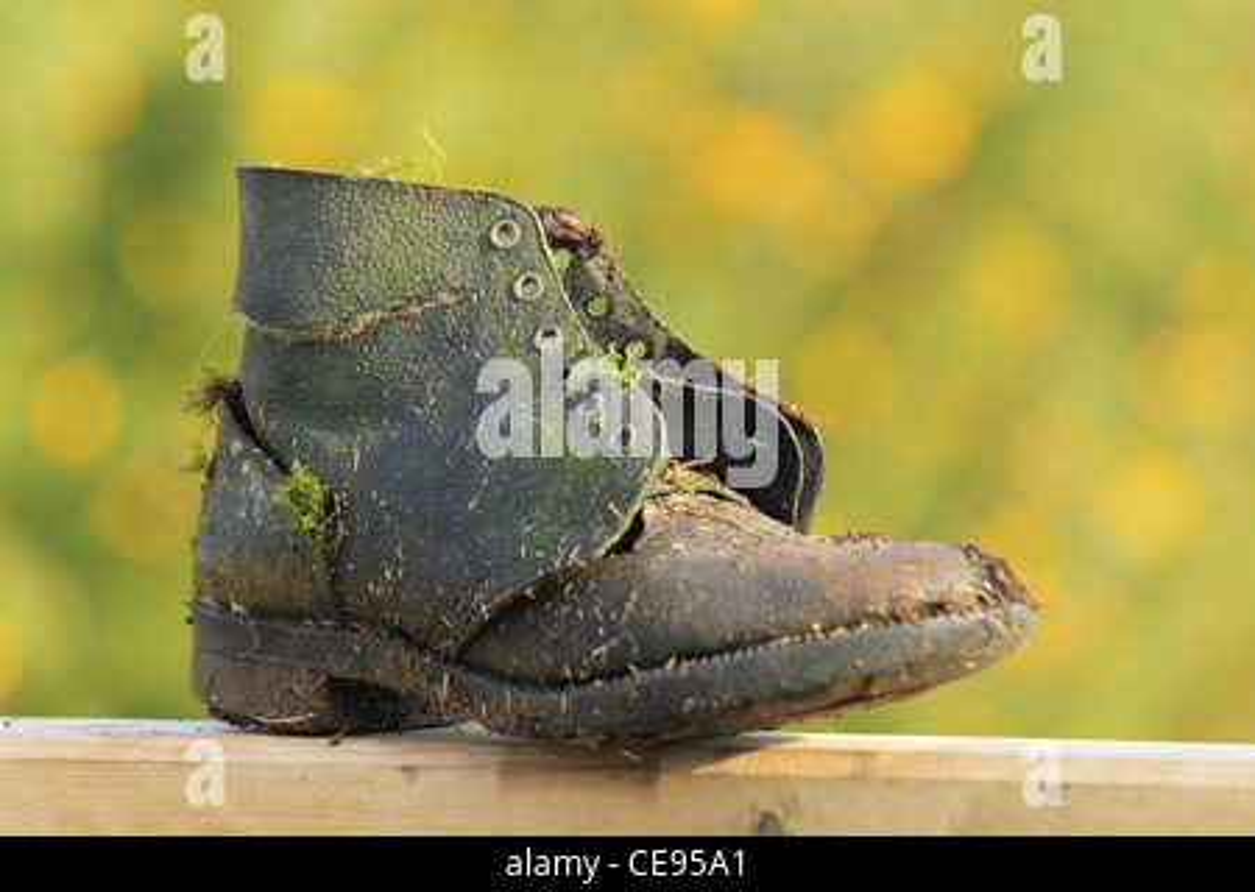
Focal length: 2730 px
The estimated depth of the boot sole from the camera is 87.6 cm.
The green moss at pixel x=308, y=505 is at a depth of 93.5 cm.
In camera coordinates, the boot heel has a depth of 94.5 cm.
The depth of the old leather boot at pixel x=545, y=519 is 89.2 cm.
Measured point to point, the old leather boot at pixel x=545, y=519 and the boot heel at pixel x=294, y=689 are 11.9 cm apart.
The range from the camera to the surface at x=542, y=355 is 92.4 cm.
